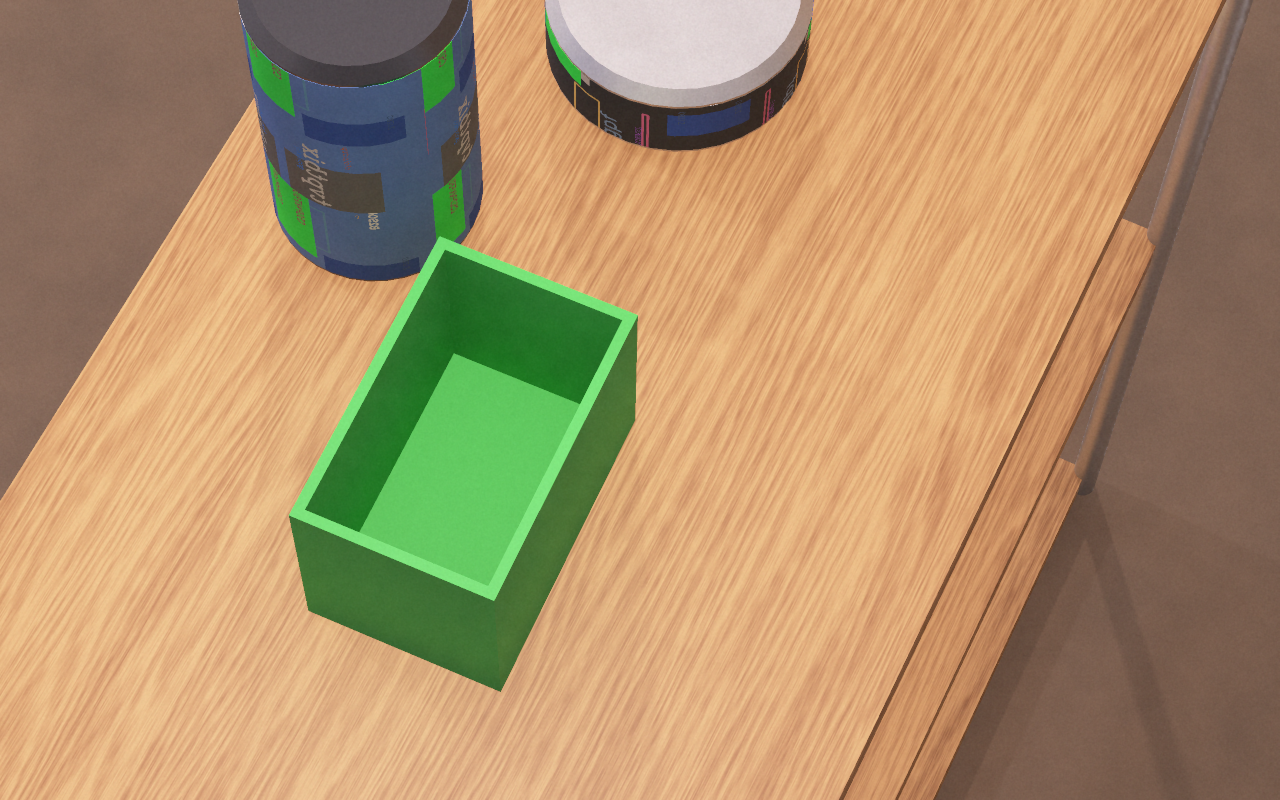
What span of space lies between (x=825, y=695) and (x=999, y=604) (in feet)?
1.62

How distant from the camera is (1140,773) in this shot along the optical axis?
141.5 cm

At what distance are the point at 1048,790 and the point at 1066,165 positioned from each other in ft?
1.48

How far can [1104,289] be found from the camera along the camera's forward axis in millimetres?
1258

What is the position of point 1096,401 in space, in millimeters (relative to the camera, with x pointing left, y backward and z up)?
(-197, -1398, -1)

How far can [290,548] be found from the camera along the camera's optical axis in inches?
38.18

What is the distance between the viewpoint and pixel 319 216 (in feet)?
3.20

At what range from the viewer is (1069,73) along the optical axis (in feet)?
3.44

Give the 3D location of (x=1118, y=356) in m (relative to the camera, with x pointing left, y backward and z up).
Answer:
(-0.199, -1.353, 0.018)

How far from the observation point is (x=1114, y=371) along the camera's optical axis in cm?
136.5

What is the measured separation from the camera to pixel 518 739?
94.4 centimetres

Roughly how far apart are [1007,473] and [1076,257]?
21.7cm

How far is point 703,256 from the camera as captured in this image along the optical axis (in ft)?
3.33

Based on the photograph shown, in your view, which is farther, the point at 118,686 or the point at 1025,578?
the point at 1025,578

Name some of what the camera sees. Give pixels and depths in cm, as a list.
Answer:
- bin (467, 462): 98.0 cm

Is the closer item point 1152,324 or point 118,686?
point 118,686
